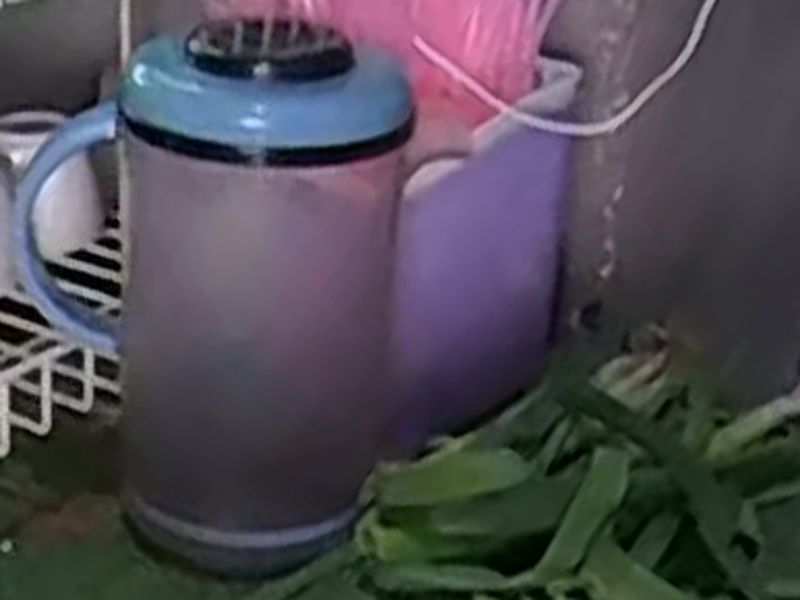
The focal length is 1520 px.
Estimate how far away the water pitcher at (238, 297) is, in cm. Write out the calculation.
Opposite edges: (221, 21), (221, 574)
Actual span ≈ 24.6 cm
Apparent span = 574 − 21 = 553 px
Distance from the camera = focal length × actual span ÷ apparent span = 1520 × 24.6 ÷ 553 = 67.6 cm
